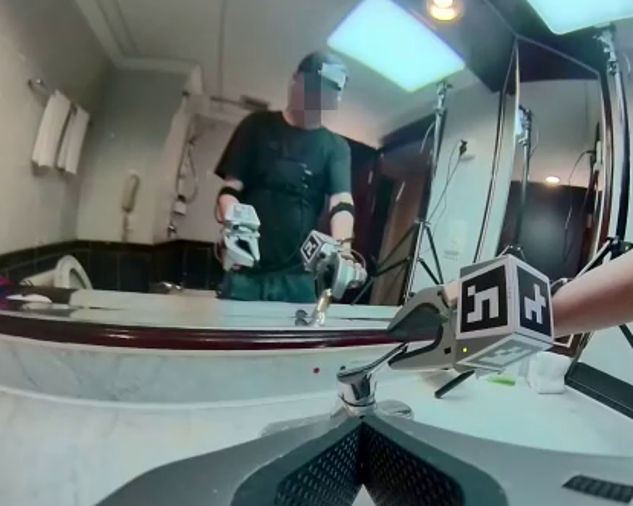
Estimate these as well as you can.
Q: Hey, which is nearer the camera, the point at column 404, row 217 or the point at column 233, row 398? Return JSON.
A: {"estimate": "point at column 233, row 398"}
Q: Hey, which is nearer the camera, the point at column 560, row 181 or the point at column 402, row 202? Return JSON.
A: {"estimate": "point at column 560, row 181"}
Q: Hey, which is nearer the camera, the point at column 288, row 404 or the point at column 263, row 421? Return JSON.
A: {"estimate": "point at column 263, row 421"}
Q: Estimate the true distance between the point at column 233, row 398 and the point at column 263, row 421. Use centimetres. Return JSON.
A: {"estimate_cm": 6.5}
Q: I want to know how far the point at column 416, row 321 is from the camera. Use centimetres. Return JSON.
A: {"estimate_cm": 27.3}
